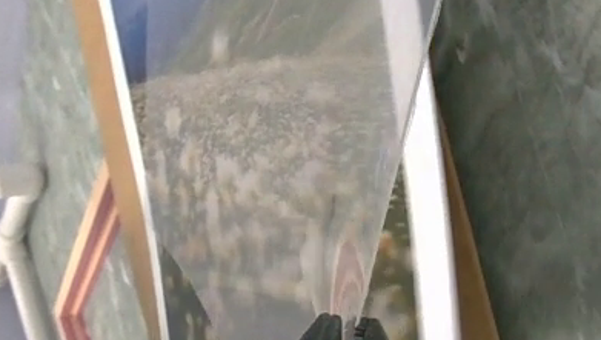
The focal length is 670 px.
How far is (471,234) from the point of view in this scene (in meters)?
0.225

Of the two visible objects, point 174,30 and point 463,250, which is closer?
point 463,250

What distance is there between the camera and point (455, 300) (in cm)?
21.7

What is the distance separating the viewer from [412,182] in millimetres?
229

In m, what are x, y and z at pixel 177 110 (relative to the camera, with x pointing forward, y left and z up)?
(0.370, 0.064, 0.031)

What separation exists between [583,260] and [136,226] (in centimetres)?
31.6

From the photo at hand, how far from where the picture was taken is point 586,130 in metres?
0.184

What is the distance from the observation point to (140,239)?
438 mm

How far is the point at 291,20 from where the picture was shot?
0.283 metres

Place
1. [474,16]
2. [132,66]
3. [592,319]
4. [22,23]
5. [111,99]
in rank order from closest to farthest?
[592,319] → [474,16] → [132,66] → [111,99] → [22,23]

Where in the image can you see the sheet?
(249, 108)

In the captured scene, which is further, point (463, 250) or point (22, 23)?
point (22, 23)

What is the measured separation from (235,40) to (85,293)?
43.2cm

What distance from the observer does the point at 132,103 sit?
16.56 inches

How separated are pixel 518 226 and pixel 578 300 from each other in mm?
30

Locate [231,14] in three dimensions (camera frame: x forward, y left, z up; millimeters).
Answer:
(319, 30, 70)

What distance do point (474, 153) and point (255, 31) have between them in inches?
4.94

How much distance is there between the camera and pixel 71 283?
25.47 inches
